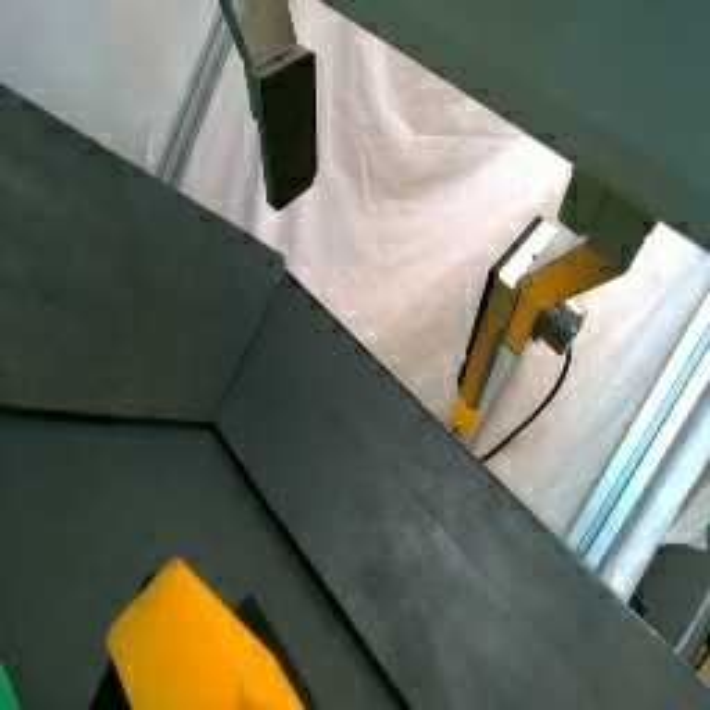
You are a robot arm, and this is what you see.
<question>Tell me which of the spot at x=348, y=209 and the spot at x=145, y=320 is more distant from the lens. Reply in plain English.</question>
<answer>From the camera's viewpoint, the farther of the spot at x=348, y=209 and the spot at x=145, y=320 is the spot at x=348, y=209.</answer>
<question>The spot at x=237, y=669 — depth? Roughly is fine. Reply in plain English.</question>
<answer>Relative to the camera, the spot at x=237, y=669 sits at a depth of 15 cm.</answer>
<question>What's the distance to the spot at x=397, y=153 from the camera position? Roughly is fine. Reply in plain English.</question>
<answer>The picture puts the spot at x=397, y=153 at a depth of 73 cm.</answer>
<question>Depth estimate for the spot at x=653, y=669, please. Roughly is fine. Reply in plain English.</question>
<answer>Relative to the camera, the spot at x=653, y=669 sits at a depth of 38 cm.</answer>
<question>the depth at the spot at x=428, y=170? Roughly is fine. Reply in plain English.</question>
<answer>The distance from the camera to the spot at x=428, y=170 is 70 cm.</answer>
<question>What's the camera's distance to the spot at x=259, y=228? Roughly is fine. Reply in plain English.</question>
<answer>The distance from the camera to the spot at x=259, y=228 is 83 cm.</answer>
<question>What is the true 3D distance from the spot at x=348, y=209 to the spot at x=145, y=320? Roughly is fine. Reply in plain English.</question>
<answer>A straight line from the spot at x=348, y=209 to the spot at x=145, y=320 would be 42 cm long.</answer>
